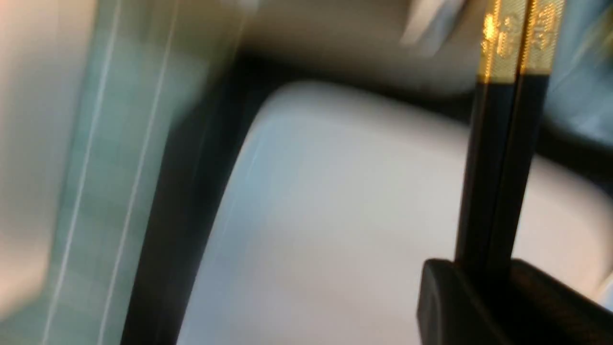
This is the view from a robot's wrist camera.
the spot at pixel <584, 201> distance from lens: 26.8 cm
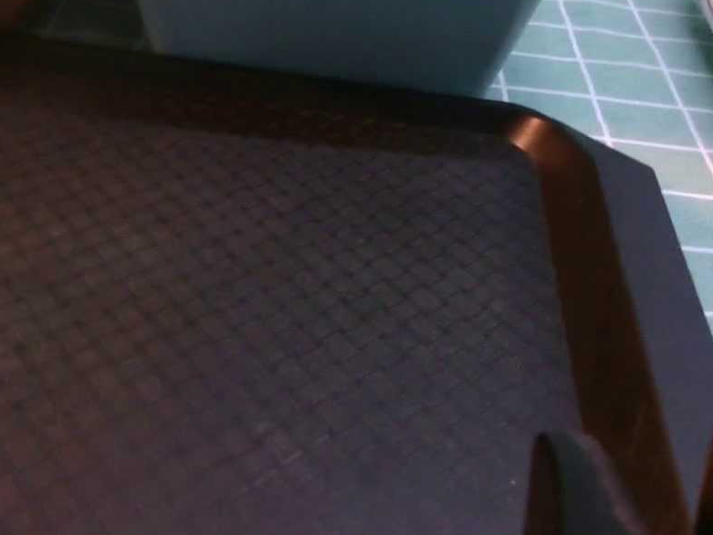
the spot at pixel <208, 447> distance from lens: 24.7 cm
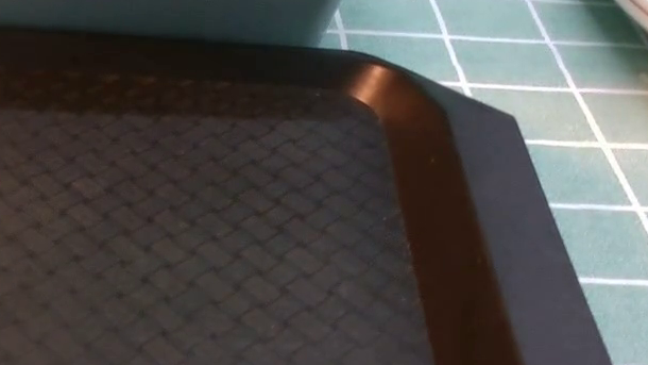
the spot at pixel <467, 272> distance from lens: 29.9 cm
